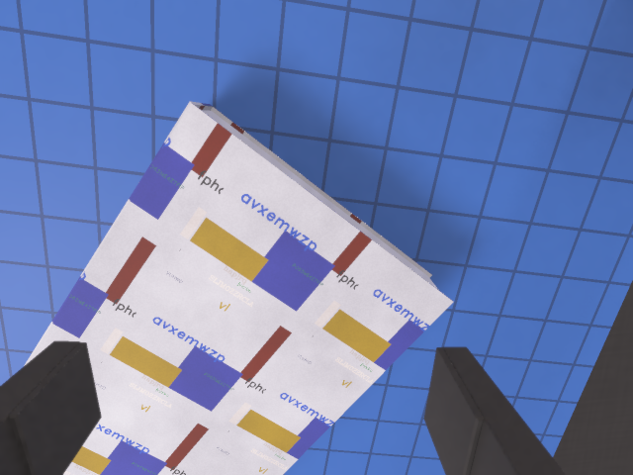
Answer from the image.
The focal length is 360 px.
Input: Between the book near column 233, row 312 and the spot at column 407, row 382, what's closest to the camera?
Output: The book near column 233, row 312
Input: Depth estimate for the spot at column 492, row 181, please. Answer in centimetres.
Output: Roughly 19 centimetres
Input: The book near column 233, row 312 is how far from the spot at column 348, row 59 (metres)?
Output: Roughly 0.14 metres
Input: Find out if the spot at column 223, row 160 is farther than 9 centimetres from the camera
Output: Yes
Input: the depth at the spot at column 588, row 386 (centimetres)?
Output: Roughly 24 centimetres
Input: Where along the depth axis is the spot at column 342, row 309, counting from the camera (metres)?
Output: Roughly 0.18 metres
